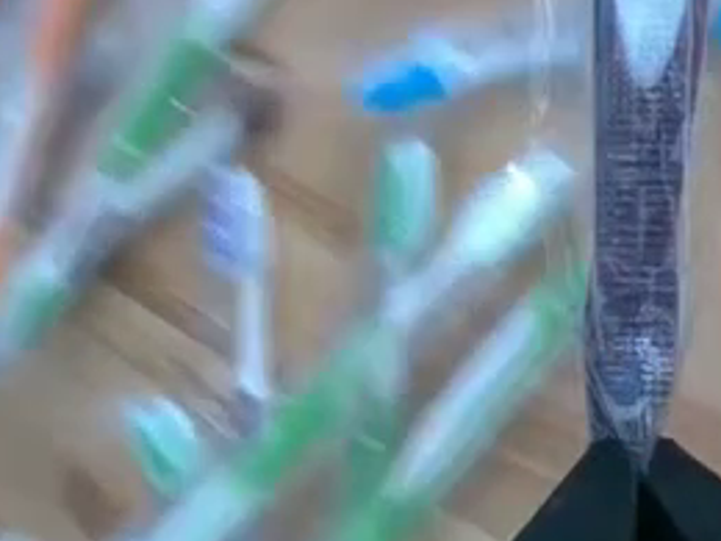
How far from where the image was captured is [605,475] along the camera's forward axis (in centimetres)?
8.8

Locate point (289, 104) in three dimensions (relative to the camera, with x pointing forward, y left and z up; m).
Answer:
(0.275, 0.019, 0.048)

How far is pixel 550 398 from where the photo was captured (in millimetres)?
210

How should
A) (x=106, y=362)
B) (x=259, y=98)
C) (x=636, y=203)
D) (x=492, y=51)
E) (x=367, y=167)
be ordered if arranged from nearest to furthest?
1. (x=636, y=203)
2. (x=492, y=51)
3. (x=367, y=167)
4. (x=259, y=98)
5. (x=106, y=362)

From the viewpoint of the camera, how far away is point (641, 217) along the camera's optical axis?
100 mm

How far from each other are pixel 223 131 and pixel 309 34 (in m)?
0.039

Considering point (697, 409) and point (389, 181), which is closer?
point (697, 409)

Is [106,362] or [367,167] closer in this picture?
[367,167]

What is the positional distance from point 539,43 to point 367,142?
5.7 cm

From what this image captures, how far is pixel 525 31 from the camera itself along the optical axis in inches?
8.94

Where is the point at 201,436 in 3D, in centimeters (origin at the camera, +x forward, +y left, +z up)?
(27.6, 4.5, -4.9)

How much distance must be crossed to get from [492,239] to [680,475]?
0.134m

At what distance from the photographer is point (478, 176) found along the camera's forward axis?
23.0cm

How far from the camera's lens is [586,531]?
0.243ft

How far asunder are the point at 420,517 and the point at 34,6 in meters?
0.233

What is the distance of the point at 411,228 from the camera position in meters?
0.238

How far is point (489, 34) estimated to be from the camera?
0.234 m
